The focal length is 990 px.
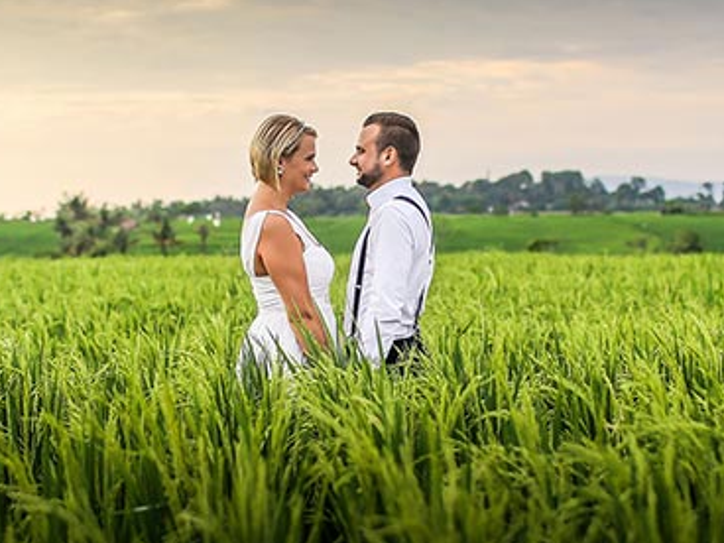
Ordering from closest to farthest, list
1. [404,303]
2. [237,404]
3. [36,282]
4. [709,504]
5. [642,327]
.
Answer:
[709,504] < [237,404] < [404,303] < [642,327] < [36,282]

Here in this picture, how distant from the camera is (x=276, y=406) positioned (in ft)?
11.5

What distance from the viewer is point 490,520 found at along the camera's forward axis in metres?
2.63

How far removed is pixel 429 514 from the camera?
2639mm

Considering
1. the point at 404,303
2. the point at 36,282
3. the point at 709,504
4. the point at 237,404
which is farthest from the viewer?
the point at 36,282

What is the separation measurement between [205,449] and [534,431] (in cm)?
106

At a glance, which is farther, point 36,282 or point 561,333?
point 36,282

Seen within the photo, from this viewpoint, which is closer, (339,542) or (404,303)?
(339,542)

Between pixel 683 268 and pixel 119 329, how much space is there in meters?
13.5

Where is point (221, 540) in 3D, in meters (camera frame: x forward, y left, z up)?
(2.30, 0.33, -0.62)

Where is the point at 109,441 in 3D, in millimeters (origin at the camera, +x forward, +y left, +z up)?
(3051, 789, -530)

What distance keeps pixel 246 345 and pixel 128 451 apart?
6.11ft

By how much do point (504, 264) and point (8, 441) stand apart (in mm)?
20899

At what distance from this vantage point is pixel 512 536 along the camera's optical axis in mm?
2841

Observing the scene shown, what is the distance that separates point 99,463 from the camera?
10.9ft

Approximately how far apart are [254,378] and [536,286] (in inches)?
478

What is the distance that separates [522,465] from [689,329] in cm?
354

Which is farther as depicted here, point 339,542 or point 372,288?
point 372,288

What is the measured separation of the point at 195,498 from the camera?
2.73 m

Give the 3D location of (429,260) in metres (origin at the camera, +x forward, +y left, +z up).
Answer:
(5.65, -0.38, 0.06)

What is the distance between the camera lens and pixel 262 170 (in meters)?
5.54

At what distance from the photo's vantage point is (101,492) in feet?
10.3

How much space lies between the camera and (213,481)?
9.68ft
